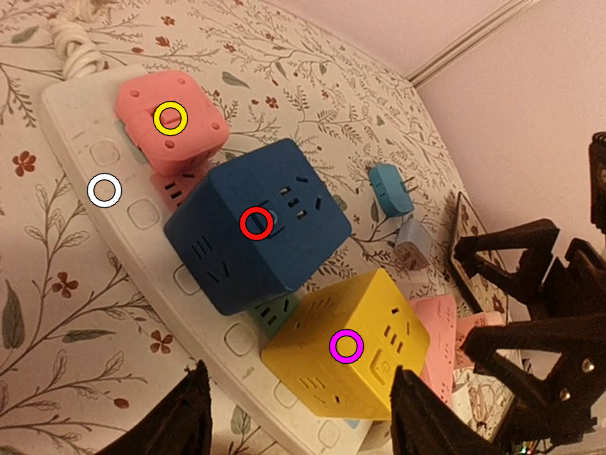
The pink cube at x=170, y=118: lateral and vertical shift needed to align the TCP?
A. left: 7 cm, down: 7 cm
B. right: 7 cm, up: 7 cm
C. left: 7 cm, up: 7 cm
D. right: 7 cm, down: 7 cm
C
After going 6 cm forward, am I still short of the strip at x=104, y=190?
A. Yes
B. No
A
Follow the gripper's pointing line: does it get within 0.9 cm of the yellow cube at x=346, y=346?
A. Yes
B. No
B
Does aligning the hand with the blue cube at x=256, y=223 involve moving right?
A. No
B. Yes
A
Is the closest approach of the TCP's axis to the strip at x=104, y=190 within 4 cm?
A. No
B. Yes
A
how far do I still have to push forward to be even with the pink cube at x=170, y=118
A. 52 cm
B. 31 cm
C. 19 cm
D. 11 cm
D
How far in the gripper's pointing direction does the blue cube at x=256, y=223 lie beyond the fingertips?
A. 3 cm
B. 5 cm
B
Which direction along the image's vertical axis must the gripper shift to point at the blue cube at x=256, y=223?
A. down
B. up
B
